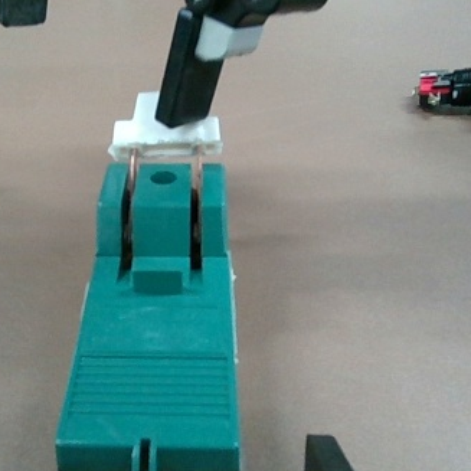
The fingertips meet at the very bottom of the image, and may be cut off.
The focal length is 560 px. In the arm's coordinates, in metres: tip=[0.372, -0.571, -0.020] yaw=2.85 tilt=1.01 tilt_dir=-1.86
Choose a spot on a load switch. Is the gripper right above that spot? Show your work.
Load switch: pixel (150, 355)
Where the gripper would land: (140, 469)
Offset right in the picture ≈ 0.005 m
Offset up in the picture ≈ 0.009 m
Picture right, in the arm's axes = (cos(yaw), sin(yaw)) = (cos(2.85), sin(2.85)) = (-0.958, 0.287)
Picture up, in the arm's axes = (-sin(yaw), cos(yaw)) = (-0.287, -0.958)
Move = offset right × picture right + offset up × picture up = 0.005 × (-0.958, 0.287) + 0.009 × (-0.287, -0.958) = (-0.007, -0.007) m
Target = tip + move = (0.372, -0.571) + (-0.007, -0.007) = (0.365, -0.578) m
Length of the move = √((-0.007)² + (-0.007)²) = 0.010 m
Lined up (within 0.02 m)? 0.010 < 0.02, so yes
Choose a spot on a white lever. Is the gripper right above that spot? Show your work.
White lever: pixel (164, 128)
Where the gripper would land: (140, 469)
Offset right in the picture ≈ 0.008 m
Offset up in the picture ≈ 0.101 m
Picture right, in the arm's axes = (cos(yaw), sin(yaw)) = (cos(2.85), sin(2.85)) = (-0.958, 0.287)
Picture up, in the arm's axes = (-sin(yaw), cos(yaw)) = (-0.287, -0.958)
Move = offset right × picture right + offset up × picture up = 0.008 × (-0.958, 0.287) + 0.101 × (-0.287, -0.958) = (-0.037, -0.094) m
Target = tip + move = (0.372, -0.571) + (-0.037, -0.094) = (0.335, -0.665) m
Length of the move = √((-0.037)² + (-0.094)²) = 0.101 m
Lined up (within 0.02 m)? 0.101 ≥ 0.02, so no
